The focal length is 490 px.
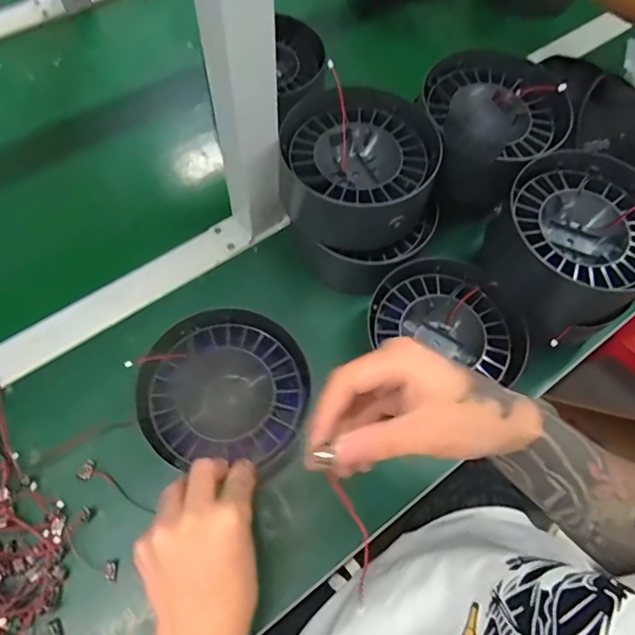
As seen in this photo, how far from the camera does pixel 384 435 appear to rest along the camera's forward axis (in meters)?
0.26

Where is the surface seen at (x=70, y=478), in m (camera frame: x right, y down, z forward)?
(-0.207, 0.135, 0.411)

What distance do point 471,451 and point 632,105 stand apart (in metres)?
0.44

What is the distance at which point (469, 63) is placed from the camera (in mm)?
491

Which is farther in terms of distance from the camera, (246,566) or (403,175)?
(403,175)

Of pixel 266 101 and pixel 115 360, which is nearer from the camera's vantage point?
pixel 266 101

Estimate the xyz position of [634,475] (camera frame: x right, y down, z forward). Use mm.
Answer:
(213, 106, 328)

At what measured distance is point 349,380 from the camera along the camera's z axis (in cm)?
27.2

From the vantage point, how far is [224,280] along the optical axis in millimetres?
501

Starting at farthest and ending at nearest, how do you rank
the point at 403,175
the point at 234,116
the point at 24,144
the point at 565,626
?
the point at 24,144 → the point at 403,175 → the point at 234,116 → the point at 565,626

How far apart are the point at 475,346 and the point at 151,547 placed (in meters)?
0.31

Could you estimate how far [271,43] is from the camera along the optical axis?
0.34 metres

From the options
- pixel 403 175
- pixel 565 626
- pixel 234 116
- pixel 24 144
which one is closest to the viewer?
pixel 565 626

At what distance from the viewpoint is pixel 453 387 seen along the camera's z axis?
0.872ft

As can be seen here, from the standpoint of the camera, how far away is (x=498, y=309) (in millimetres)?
458

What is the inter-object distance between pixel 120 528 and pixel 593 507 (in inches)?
13.98

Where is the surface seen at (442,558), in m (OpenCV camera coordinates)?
(0.104, 0.202, 0.410)

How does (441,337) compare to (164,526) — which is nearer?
(164,526)

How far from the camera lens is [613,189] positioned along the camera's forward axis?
1.463ft

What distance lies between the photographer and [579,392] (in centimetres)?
131.0

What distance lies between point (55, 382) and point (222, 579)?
26.1 centimetres

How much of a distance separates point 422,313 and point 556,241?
134mm

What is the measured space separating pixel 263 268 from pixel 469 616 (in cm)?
34.7
